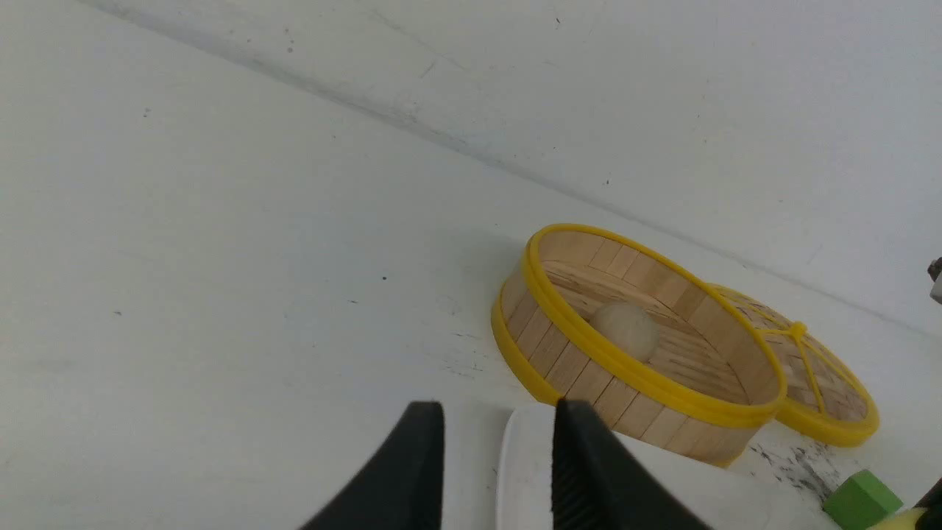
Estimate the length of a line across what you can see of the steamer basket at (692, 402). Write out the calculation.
True size ≈ 21.5 cm
Edges: (503, 285), (781, 404)
Size in pixels = √((781 - 503)² + (404 - 285)²) = 302 px
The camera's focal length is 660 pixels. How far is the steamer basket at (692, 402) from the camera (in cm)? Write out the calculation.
Distance from the camera = focal length · true size / size in pixels = 660 · 21.5 / 302 = 47.0 cm
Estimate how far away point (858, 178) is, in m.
0.892
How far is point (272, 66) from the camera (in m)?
0.747
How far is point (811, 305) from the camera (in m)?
0.922
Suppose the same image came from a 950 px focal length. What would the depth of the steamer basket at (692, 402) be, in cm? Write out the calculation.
Distance from the camera = focal length · true size / size in pixels = 950 · 21.5 / 302 = 67.6 cm
